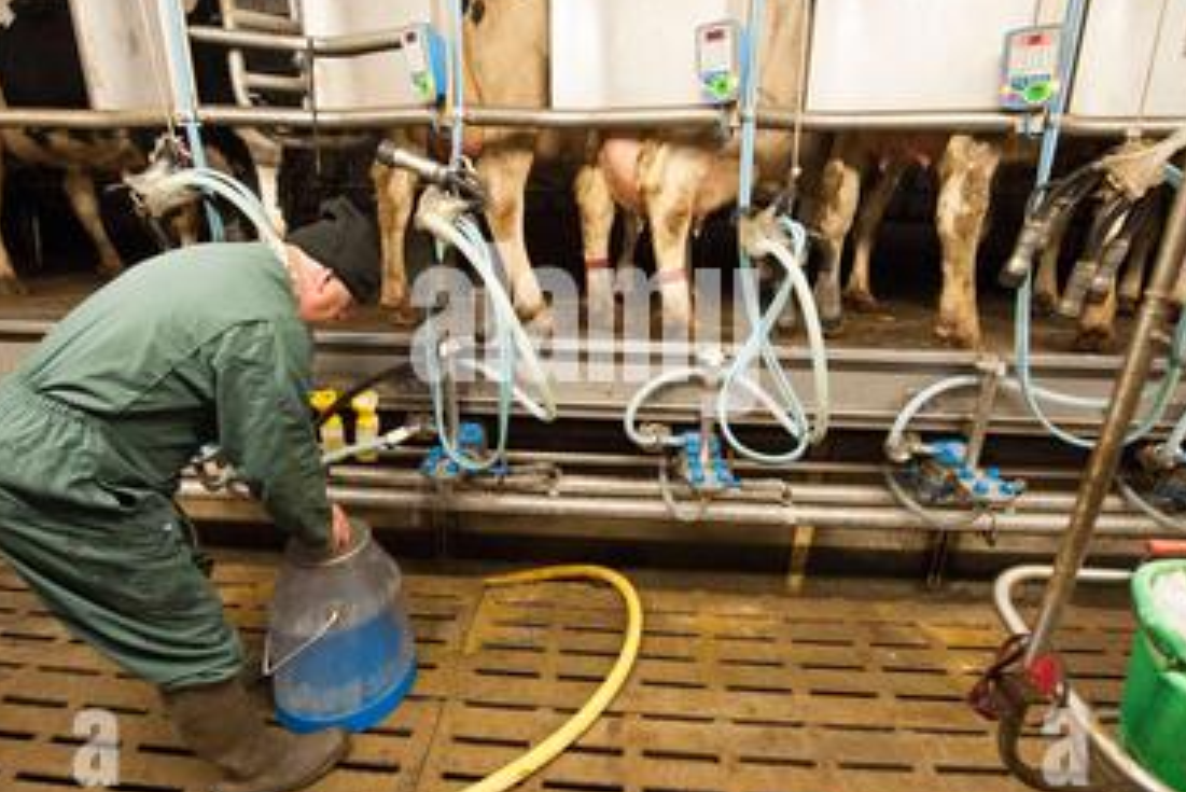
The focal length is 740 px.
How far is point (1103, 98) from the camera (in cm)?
209.8
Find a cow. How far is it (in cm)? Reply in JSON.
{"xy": [489, 82], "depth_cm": 259.9}
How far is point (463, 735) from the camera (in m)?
1.91
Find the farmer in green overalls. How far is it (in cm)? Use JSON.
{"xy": [134, 447], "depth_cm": 157.8}
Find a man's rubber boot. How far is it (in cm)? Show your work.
Location: (247, 745)
Edge pixels: (166, 706), (318, 777)
Span in pixels = √((318 - 166)² + (777 - 706)²) = 168 px
Actual span ≈ 39.2 cm
Distance from the camera = focal length · actual span / span in pixels = 740 · 39.2 / 168 = 172.7 cm
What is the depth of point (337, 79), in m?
2.40
